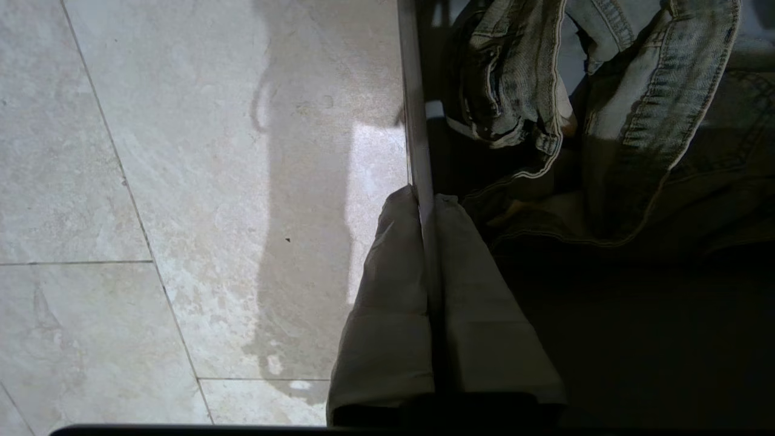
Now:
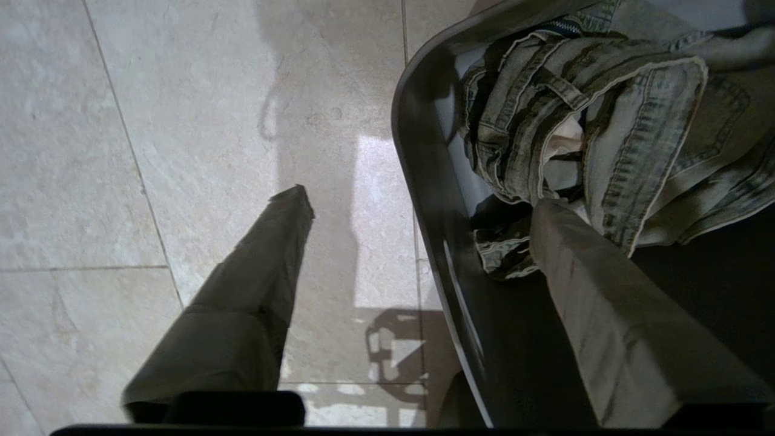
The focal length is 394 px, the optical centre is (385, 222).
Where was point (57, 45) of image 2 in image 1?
[25, 24]
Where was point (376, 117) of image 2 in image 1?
[369, 105]
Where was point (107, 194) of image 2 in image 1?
[86, 185]
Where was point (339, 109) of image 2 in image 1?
[330, 97]
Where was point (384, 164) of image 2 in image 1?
[378, 155]
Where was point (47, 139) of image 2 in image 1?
[20, 127]
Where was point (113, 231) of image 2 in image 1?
[94, 224]
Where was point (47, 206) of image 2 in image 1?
[23, 198]
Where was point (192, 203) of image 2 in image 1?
[176, 196]
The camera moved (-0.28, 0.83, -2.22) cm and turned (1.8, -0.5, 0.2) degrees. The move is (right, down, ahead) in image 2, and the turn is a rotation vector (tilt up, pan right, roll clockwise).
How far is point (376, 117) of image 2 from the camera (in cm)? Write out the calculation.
Same point in image 1: (369, 105)
Lens distortion: small
Corrected for the turn = (369, 105) rotated by (-1.8, 0.5, -0.2) degrees = (372, 118)
Shift in x = 372 - 376 = -4 px, too small to triangulate
Estimated depth: about 44.3 cm
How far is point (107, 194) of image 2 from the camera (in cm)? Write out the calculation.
Same point in image 1: (86, 185)
Lens distortion: small
Corrected for the turn = (86, 185) rotated by (-1.8, 0.5, -0.2) degrees = (92, 199)
Shift in x = 92 - 107 = -15 px
Pixels from centre = 92 - 385 = -293 px
Depth = (focal length * move right - pixels from centre * move ahead) / shift = (394 * (-0.28) - (-293) * (-2.22)) / (-15) = (-110.32 - 650.46) / (-15) = -760.78 / (-15) = 50.7 cm
